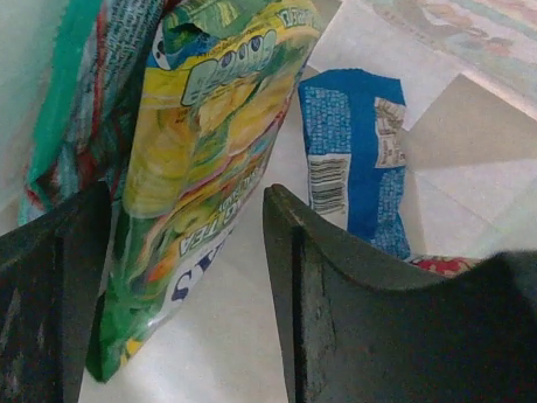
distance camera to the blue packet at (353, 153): 23.0 cm.
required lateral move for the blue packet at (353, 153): Right.
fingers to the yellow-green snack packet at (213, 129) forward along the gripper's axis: 0.5 cm.
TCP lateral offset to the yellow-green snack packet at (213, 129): Right 0.6 cm.
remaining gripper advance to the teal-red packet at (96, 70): 1.5 cm.
